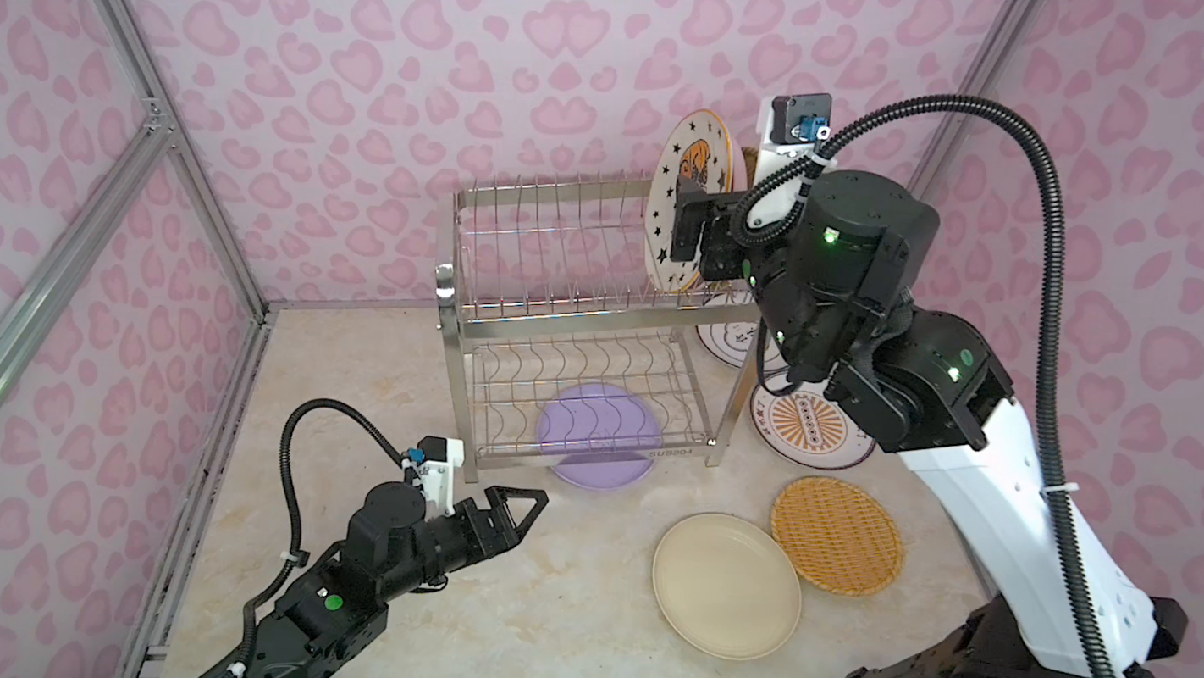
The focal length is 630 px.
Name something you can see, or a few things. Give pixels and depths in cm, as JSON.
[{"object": "cream plain plate", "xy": [723, 586], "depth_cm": 86.8}]
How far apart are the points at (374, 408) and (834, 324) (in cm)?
82.1
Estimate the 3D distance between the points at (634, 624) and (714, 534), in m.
0.171
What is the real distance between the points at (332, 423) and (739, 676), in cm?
71.2
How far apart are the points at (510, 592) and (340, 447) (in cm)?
37.0
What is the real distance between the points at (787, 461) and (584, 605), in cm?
39.0
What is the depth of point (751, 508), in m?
0.956
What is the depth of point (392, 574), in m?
0.614
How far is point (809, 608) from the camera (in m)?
0.857
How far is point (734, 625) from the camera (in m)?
0.837
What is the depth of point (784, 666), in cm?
81.3
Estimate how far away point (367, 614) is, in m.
0.572
